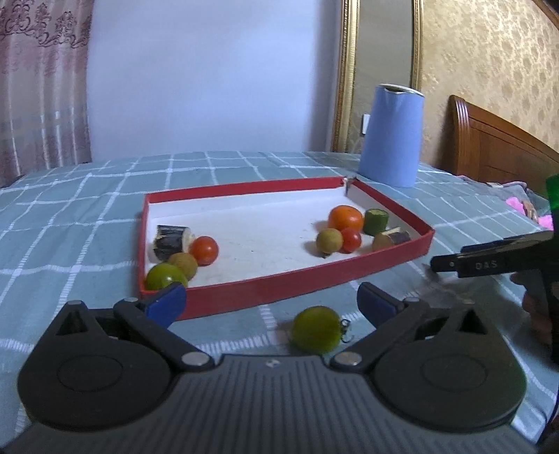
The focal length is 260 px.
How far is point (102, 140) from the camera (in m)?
1.07
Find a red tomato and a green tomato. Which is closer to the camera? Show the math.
Red tomato: at (204, 249), depth ≈ 23.0 cm
Green tomato: at (161, 275), depth ≈ 17.5 cm
Comparison: 17.5 < 23.0
Answer: green tomato
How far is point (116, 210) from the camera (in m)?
0.33
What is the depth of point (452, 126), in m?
1.06
